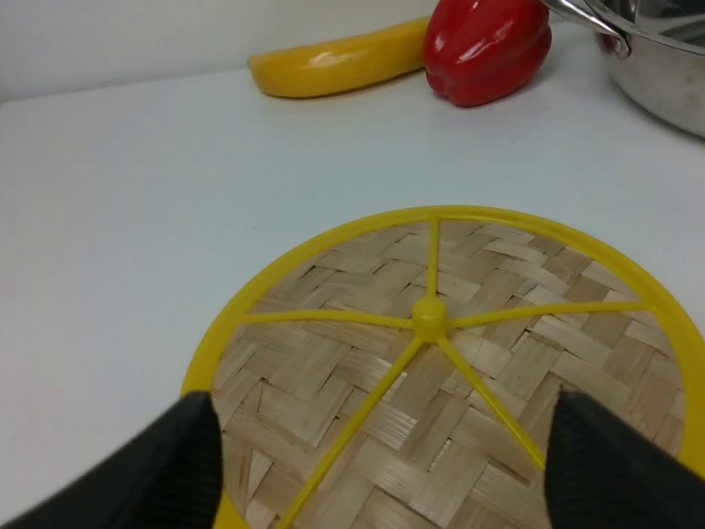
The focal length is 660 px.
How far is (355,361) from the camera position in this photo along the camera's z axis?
0.268m

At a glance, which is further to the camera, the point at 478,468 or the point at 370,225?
the point at 370,225

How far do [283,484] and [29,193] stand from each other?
0.283m

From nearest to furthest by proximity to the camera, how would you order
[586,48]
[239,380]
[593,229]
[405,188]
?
[239,380] < [593,229] < [405,188] < [586,48]

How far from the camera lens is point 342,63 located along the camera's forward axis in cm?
45.4

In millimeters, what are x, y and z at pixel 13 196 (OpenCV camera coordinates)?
(-212, -42, 424)

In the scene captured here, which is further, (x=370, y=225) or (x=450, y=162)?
(x=450, y=162)

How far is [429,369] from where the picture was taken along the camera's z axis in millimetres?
257

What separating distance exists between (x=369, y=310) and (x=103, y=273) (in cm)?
15.5

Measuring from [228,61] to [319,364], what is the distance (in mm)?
329

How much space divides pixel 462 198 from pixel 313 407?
0.163 m

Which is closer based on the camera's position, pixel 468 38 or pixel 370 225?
pixel 370 225

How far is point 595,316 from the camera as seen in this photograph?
27.7 centimetres

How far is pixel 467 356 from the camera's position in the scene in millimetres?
259

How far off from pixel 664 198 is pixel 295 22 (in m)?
0.299

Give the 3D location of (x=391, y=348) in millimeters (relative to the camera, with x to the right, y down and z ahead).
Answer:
(16, 34, 267)

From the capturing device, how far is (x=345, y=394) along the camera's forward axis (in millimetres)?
258

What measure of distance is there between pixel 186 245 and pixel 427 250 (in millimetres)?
135

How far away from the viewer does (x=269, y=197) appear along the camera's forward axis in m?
0.391

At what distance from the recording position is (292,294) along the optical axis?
1.033 feet

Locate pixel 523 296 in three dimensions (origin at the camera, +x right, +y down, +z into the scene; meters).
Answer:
(0.074, 0.014, 0.283)

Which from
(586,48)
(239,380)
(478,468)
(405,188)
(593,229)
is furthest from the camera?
(586,48)

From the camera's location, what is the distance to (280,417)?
0.260 m
